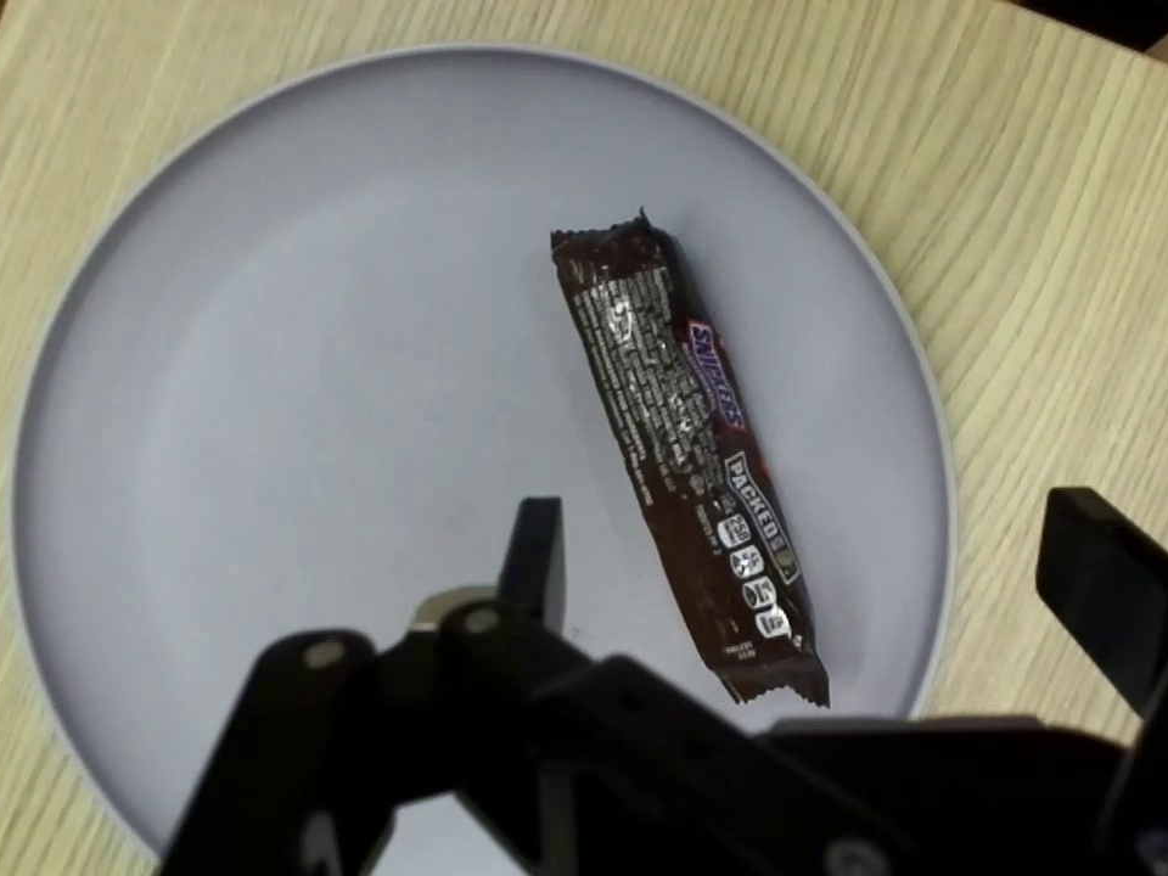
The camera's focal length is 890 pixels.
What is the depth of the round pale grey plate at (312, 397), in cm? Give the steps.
Real span ≈ 26.2 cm
Edges: (14, 498), (913, 336)
Apparent span = sqrt((913 - 14)^2 + (498 - 336)^2) = 913 px
Depth = focal length * real span / apparent span = 890 * 26.2 / 913 = 25.5 cm
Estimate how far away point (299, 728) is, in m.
0.096
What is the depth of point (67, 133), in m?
0.269
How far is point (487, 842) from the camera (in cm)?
25.8
